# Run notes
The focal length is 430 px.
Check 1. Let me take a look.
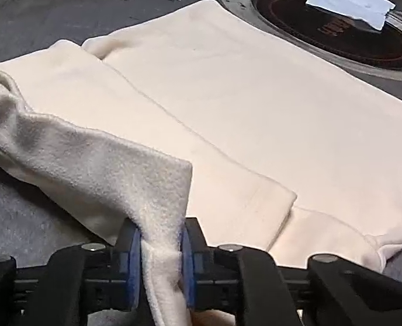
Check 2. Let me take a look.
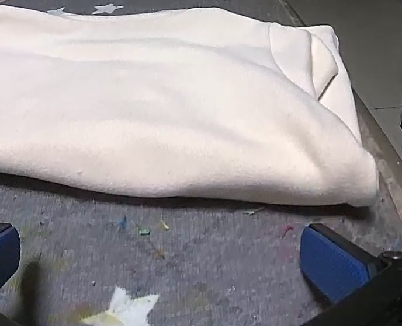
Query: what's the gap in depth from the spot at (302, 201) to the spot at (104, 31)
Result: 94 mm.
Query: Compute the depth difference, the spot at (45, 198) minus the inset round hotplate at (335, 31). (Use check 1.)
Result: -290 mm.
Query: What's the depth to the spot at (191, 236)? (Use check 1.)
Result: 120 mm.
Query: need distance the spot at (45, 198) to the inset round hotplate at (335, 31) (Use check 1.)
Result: 422 mm.
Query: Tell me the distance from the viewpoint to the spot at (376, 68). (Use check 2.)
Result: 1577 mm.
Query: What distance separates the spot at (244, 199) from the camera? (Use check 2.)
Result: 176 mm.
